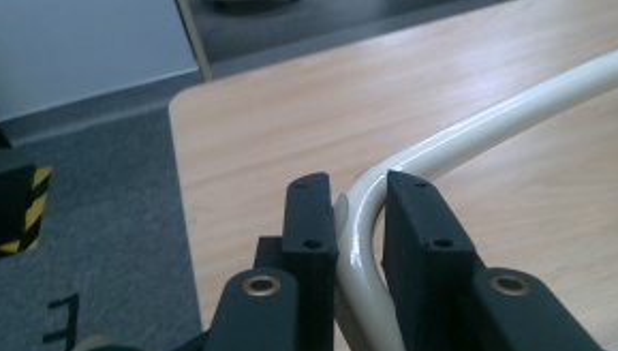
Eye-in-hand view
Q1. Work out how far point (41,283) is from the camera's viewpoint.
A1. Around 40.3 in.

Q2. How far does point (539,28) lie from the point of view of this shot?
A2. Around 17.4 in.

Q3. Which has the larger depth value, point (311,210) or point (304,58)?
A3. Point (304,58).

Q4. depth from camera for point (3,174)
A4. Around 51.2 in.

Q5. In this picture, how far from the camera is point (420,298)?
A5. Around 3.0 in.

